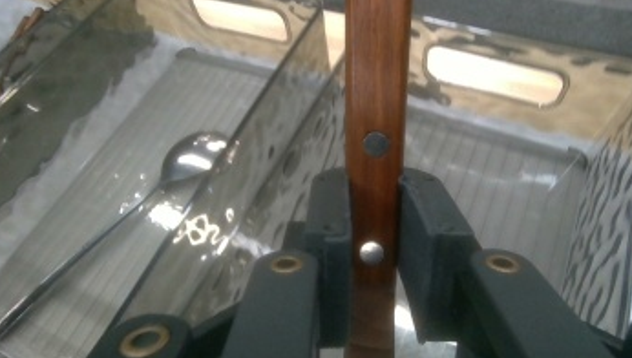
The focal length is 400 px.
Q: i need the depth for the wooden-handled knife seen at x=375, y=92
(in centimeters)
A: Around 8.0 centimeters.
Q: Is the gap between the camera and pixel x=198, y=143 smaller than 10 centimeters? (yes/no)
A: No.
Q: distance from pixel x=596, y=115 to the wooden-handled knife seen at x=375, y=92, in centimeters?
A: Around 21.3 centimeters.
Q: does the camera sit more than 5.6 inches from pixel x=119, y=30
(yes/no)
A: Yes.
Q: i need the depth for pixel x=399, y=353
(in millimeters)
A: Around 210 millimeters.
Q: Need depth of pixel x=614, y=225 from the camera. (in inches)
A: Around 6.8 inches.
